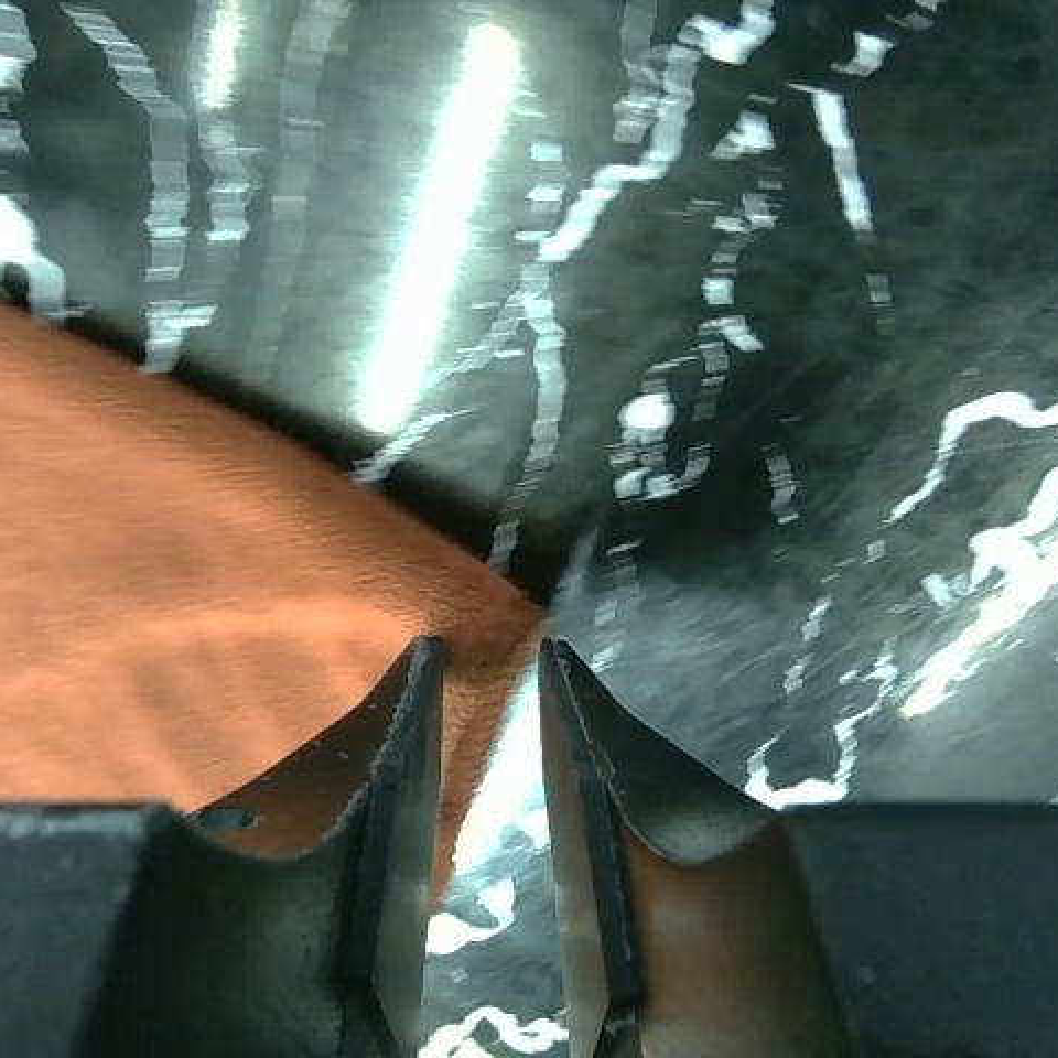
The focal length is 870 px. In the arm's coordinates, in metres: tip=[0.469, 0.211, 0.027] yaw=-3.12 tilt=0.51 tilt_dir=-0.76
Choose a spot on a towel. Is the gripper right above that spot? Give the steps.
Towel: pixel (71, 508)
Spot straight below the gripper: (507, 621)
Error right in the picture: about -0.102 m
Error up in the picture: about 0.004 m
Picture right, in the arm's axes = (cos(yaw), sin(yaw)) = (cos(-3.12), sin(-3.12)) = (-1.000, -0.022)
Picture up, in the arm's axes = (-sin(yaw), cos(yaw)) = (0.022, -1.000)
Move = error right * picture right + error up * picture up = -0.102 * (-1.000, -0.022) + 0.004 * (0.022, -1.000) = (0.102, -0.002) m
Target = tip + move = (0.469, 0.211) + (0.102, -0.002) = (0.571, 0.209) m
Length of the move = sqrt(0.102^2 + (-0.002)^2) = 0.102 m
Lined up (within 0.02 m)? 0.102 >= 0.02, so no
